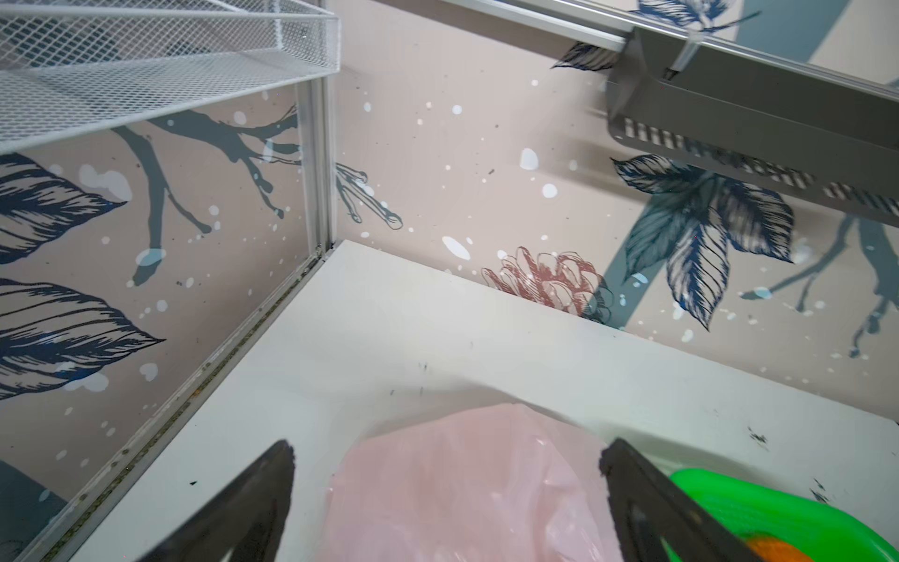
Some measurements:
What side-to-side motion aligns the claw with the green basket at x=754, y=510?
Right: 326 millimetres.
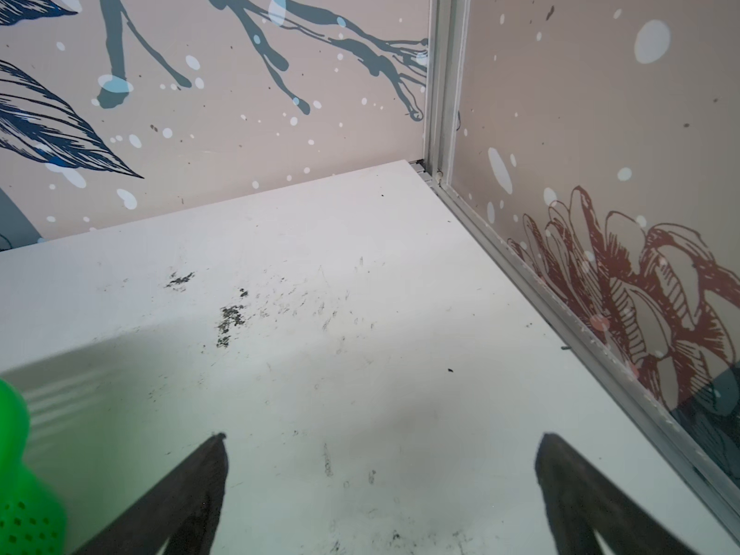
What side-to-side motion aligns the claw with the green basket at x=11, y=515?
Left: 186 millimetres.
